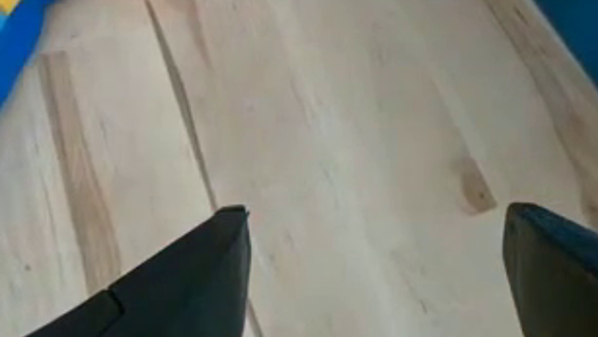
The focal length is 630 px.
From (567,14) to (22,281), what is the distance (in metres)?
0.203

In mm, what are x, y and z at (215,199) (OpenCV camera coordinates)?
(-27, 10, 211)

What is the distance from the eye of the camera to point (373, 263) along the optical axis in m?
0.201

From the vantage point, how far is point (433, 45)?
231 mm

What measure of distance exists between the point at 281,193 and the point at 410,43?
0.245ft

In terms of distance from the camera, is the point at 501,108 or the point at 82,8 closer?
the point at 501,108

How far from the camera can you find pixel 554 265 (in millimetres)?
87

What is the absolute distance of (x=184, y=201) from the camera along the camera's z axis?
211 millimetres

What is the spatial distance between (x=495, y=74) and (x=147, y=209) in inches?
5.14

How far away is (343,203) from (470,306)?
2.01 inches

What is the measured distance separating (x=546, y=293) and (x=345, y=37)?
6.25 inches

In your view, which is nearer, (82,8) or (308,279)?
(308,279)

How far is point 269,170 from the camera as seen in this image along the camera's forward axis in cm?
21.5

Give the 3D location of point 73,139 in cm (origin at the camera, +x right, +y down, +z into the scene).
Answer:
(-7.7, -1.0, 22.1)

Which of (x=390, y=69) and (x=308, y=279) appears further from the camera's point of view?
(x=390, y=69)

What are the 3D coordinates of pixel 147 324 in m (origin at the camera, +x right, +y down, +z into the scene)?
(-0.016, 0.016, 0.067)

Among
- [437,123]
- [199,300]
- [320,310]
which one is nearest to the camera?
[199,300]

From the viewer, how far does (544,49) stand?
0.751 feet

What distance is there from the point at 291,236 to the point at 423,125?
60 millimetres

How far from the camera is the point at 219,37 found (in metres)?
0.235

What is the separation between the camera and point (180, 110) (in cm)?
22.4

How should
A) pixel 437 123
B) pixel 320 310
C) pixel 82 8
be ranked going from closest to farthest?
pixel 320 310 → pixel 437 123 → pixel 82 8

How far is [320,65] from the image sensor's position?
0.752ft
